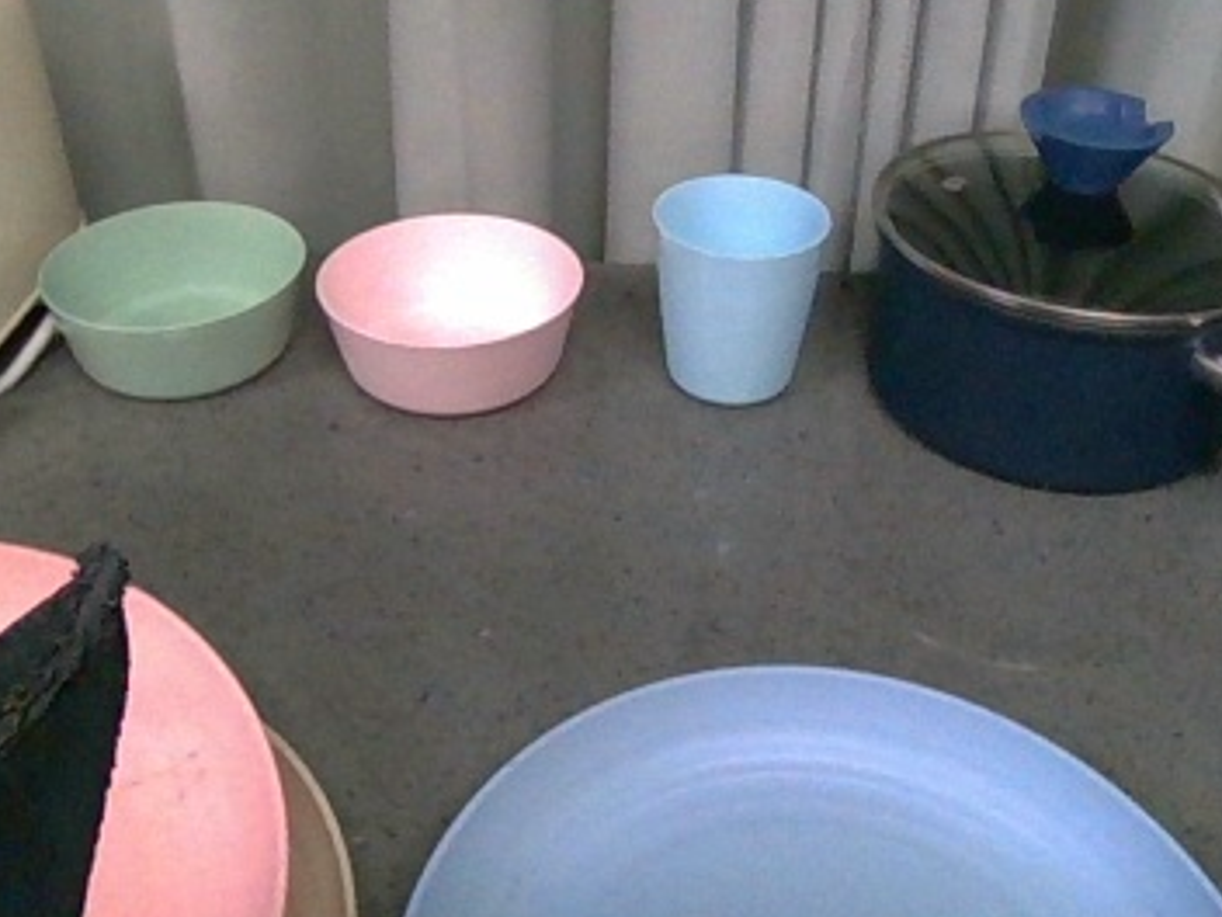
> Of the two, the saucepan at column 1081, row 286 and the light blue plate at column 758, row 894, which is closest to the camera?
the light blue plate
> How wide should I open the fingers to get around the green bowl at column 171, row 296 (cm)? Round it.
11 cm
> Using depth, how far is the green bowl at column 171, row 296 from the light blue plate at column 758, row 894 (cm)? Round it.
42 cm
